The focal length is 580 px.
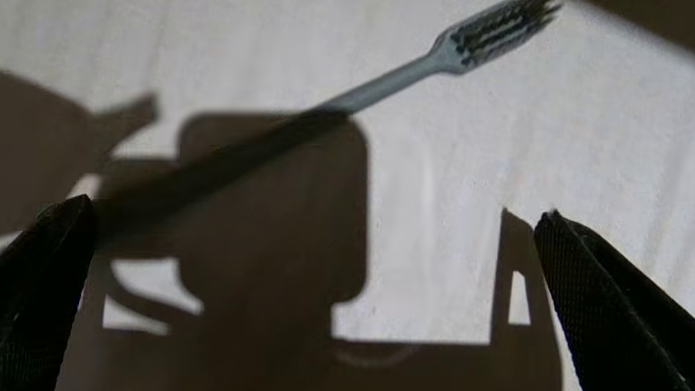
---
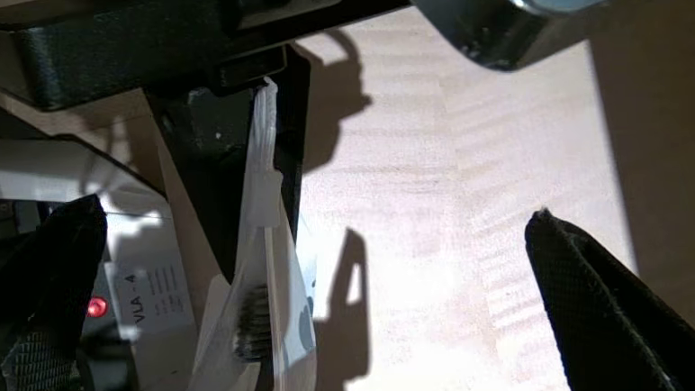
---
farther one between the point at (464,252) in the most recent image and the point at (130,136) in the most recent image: the point at (130,136) in the most recent image
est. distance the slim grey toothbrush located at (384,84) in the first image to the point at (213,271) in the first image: 2.5 inches
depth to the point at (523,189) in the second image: 11.4 inches
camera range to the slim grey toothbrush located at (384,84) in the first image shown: 5.8 inches
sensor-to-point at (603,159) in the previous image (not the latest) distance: 6.1 inches
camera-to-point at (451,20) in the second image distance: 2.8 inches
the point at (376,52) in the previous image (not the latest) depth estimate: 5.8 inches
